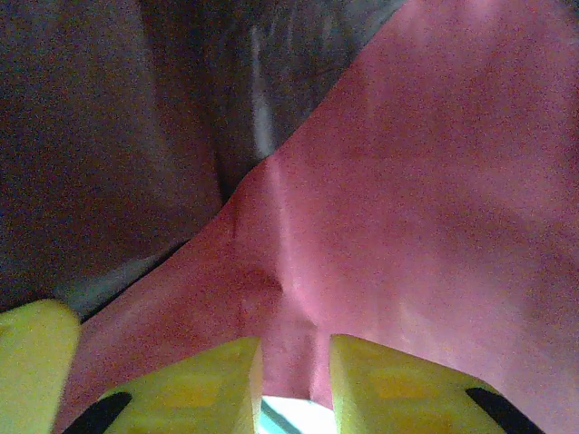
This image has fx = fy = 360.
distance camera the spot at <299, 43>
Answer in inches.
5.3 inches from the camera.
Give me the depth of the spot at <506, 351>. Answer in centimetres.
Roughly 11.6 centimetres from the viewpoint.
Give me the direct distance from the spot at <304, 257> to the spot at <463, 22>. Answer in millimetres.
Approximately 113 millimetres.
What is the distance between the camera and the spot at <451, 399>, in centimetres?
Approximately 6.0 centimetres.
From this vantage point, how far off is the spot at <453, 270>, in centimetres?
That's 12.0 centimetres.
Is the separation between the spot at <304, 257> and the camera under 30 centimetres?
Yes.
